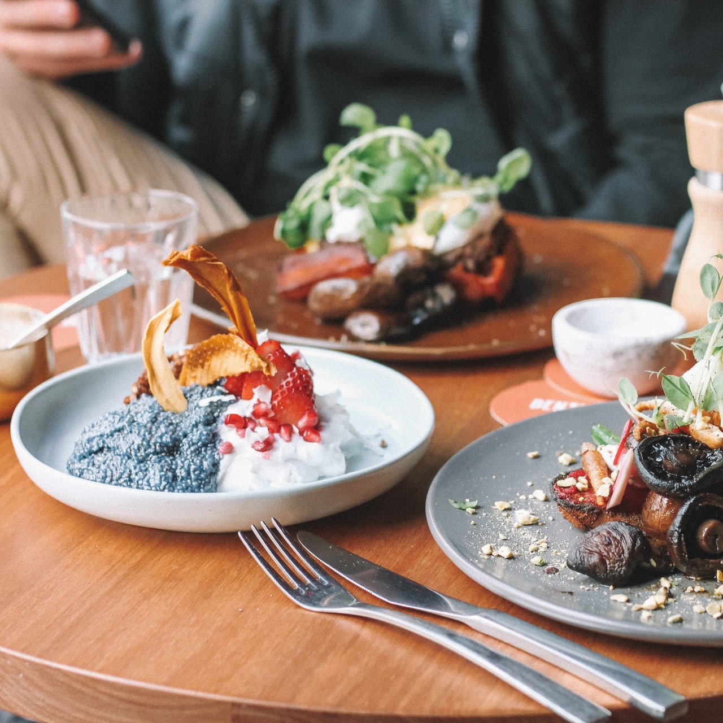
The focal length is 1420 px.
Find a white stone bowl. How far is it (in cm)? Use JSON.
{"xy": [617, 343], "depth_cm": 81.1}
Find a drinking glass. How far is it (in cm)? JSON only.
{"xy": [134, 251], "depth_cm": 90.1}
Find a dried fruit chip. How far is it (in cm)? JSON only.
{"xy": [160, 361], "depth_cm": 70.2}
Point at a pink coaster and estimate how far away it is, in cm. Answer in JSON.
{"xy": [530, 402], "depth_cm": 82.7}
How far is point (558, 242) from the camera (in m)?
1.098
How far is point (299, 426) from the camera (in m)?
0.691
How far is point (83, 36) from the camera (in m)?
1.314
